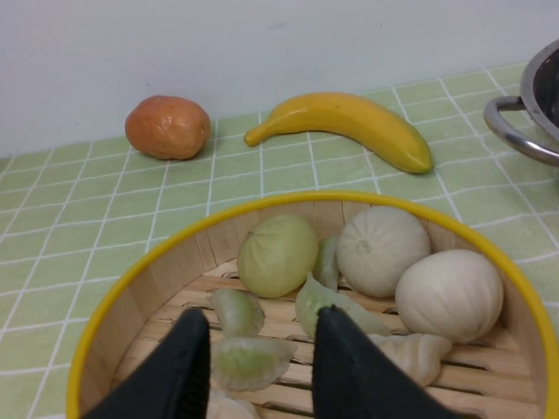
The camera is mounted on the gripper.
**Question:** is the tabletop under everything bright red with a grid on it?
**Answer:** no, the surface with the grid is pale green with white lines.

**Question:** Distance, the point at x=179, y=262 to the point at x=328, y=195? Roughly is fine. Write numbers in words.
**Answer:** Ten centimetres.

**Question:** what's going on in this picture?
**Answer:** a dark gripper reaches over a round wooden container holding several pale green and whitish vegetable-like items, on a green checked surface with a banana, a brownish-orange roundish item and part of a metal container nearby.

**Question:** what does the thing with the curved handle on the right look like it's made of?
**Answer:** shiny metal

